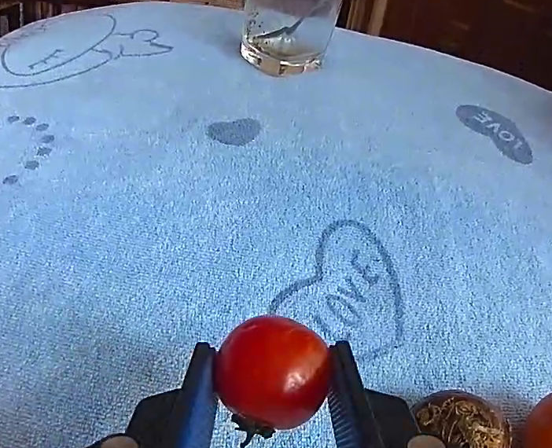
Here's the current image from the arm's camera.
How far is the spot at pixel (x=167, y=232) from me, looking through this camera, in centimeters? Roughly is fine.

21 cm, roughly.

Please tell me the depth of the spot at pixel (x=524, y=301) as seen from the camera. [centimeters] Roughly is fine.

It's about 22 cm away.

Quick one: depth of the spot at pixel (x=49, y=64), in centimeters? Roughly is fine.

I'd say 31 cm.

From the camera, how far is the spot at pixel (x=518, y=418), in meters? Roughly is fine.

0.17 m.

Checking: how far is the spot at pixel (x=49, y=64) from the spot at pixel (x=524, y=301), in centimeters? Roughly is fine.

The distance is about 34 cm.

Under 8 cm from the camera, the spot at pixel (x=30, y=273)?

no

